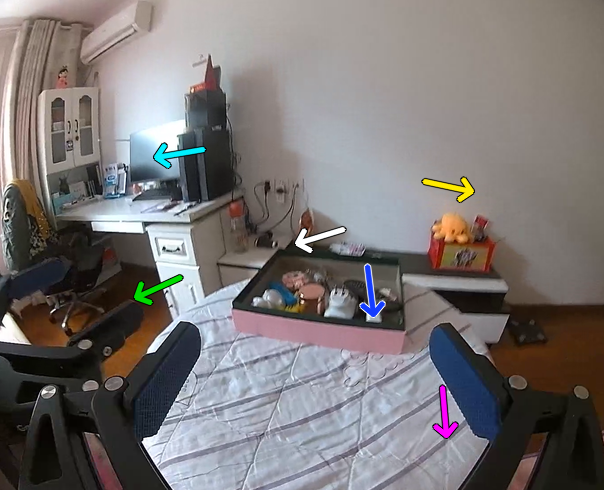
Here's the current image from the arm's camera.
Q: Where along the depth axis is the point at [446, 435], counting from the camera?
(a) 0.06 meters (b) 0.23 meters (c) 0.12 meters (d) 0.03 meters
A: b
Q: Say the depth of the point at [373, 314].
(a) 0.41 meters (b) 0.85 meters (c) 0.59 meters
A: a
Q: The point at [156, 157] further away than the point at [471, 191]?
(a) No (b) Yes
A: b
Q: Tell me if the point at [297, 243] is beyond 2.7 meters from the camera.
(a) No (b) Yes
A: a
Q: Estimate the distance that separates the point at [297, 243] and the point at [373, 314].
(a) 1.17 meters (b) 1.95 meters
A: a
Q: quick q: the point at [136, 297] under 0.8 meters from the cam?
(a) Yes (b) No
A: b
